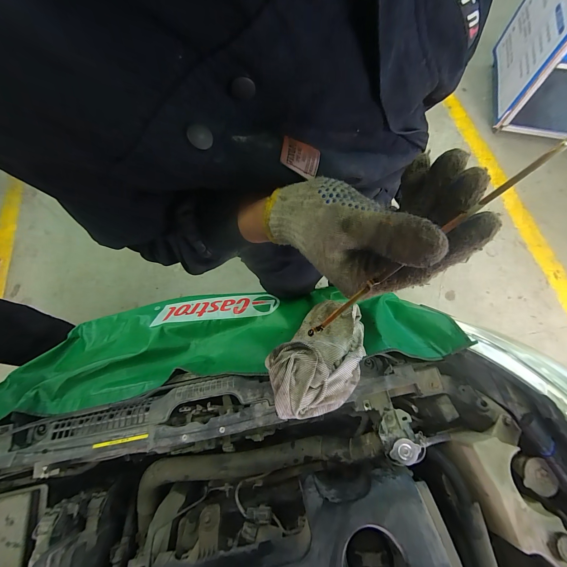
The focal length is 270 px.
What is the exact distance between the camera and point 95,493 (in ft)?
1.869

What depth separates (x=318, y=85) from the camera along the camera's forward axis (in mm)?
202

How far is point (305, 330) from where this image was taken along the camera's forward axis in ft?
2.152

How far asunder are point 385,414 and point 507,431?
23.1cm

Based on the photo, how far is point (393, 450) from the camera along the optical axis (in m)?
0.504

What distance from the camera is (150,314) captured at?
80.4 cm

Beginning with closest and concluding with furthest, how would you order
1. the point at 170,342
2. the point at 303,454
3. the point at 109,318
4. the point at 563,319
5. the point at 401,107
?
the point at 401,107
the point at 303,454
the point at 170,342
the point at 109,318
the point at 563,319

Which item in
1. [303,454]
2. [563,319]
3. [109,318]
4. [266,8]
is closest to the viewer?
[266,8]

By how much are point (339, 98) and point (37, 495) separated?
85.1 centimetres

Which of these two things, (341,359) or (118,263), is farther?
(118,263)

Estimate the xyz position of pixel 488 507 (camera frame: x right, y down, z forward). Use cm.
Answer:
(37.2, 40.7, 48.2)

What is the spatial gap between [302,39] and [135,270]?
1.658m

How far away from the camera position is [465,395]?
0.574m

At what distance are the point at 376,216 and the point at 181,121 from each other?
0.468ft

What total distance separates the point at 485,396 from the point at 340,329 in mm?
321

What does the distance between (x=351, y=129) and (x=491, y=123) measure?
7.813 ft

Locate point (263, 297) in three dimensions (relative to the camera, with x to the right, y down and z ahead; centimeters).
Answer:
(-6.3, 4.4, 82.8)

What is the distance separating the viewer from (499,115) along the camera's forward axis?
178.9cm

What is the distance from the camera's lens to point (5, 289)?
1.511m

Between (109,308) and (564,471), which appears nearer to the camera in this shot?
(564,471)

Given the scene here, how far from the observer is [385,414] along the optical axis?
0.557 m

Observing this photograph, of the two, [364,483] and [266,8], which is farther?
[364,483]

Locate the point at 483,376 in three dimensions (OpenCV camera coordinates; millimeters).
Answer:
(426, 199, 567)
